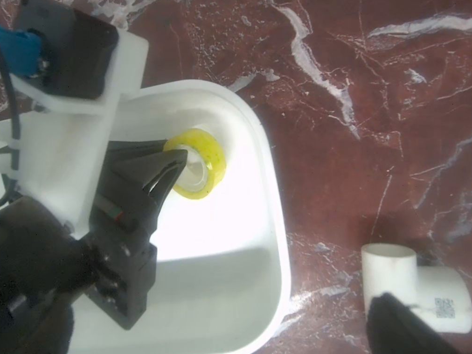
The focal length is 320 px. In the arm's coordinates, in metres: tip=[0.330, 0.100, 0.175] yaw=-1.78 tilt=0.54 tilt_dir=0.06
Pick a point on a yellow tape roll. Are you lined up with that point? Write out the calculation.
Yellow tape roll: pixel (204, 171)
Spot straight below the gripper: (249, 210)
Error right in the picture ≈ -0.033 m
Error up in the picture ≈ 0.030 m
Picture right, in the arm's axes = (cos(yaw), sin(yaw)) = (cos(-1.78), sin(-1.78)) = (-0.208, -0.978)
Picture up, in the arm's axes = (-sin(yaw), cos(yaw)) = (0.978, -0.208)
Move = error right × picture right + error up × picture up = -0.033 × (-0.208, -0.978) + 0.030 × (0.978, -0.208) = (0.036, 0.026) m
Target = tip + move = (0.330, 0.100) + (0.036, 0.026) = (0.366, 0.126) m
Length of the move = √(0.036² + 0.026²) = 0.044 m
Lined up (within 0.02 m)? 0.044 ≥ 0.02, so no
